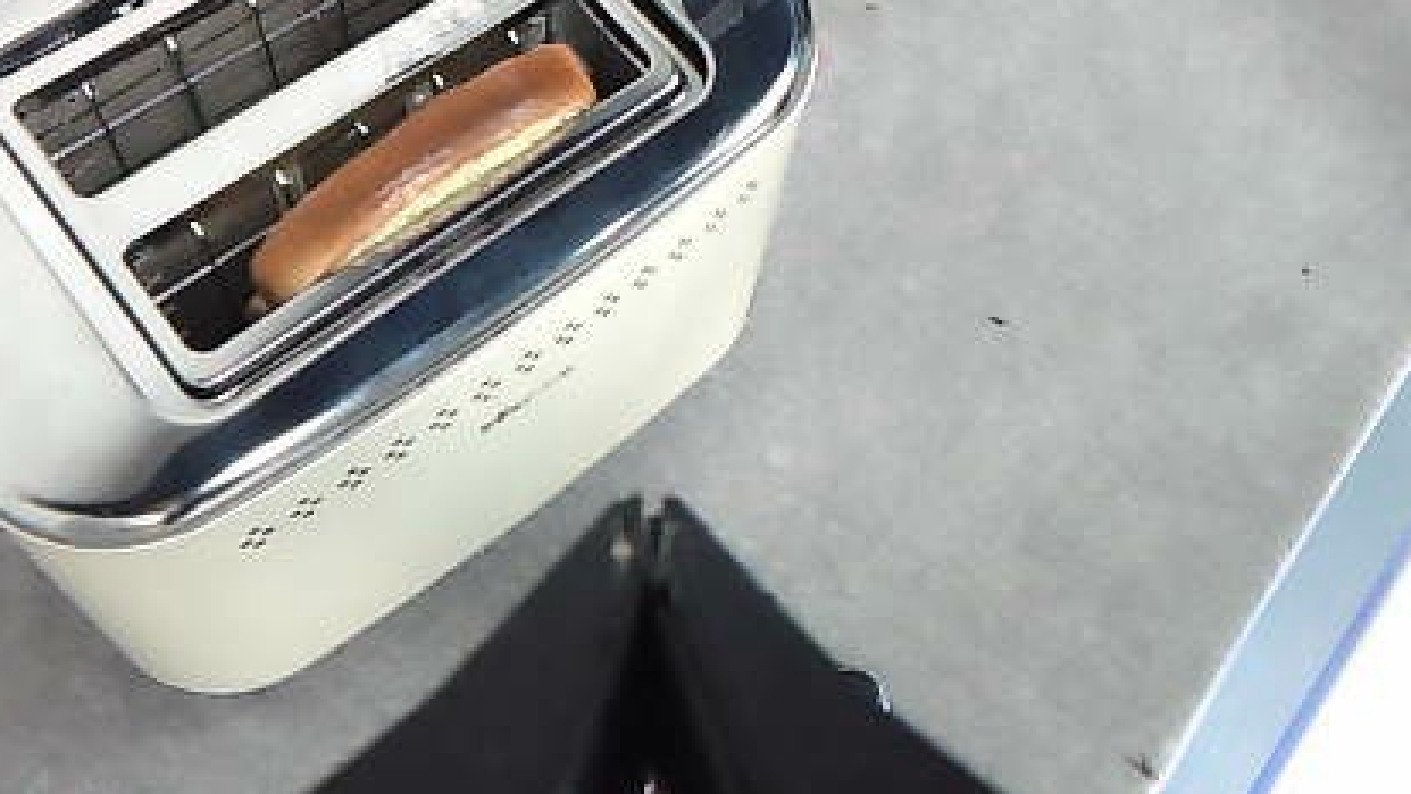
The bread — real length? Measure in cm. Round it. Looks like 10 centimetres.
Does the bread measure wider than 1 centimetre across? Yes
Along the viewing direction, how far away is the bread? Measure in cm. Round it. Roughly 39 centimetres from the viewpoint.
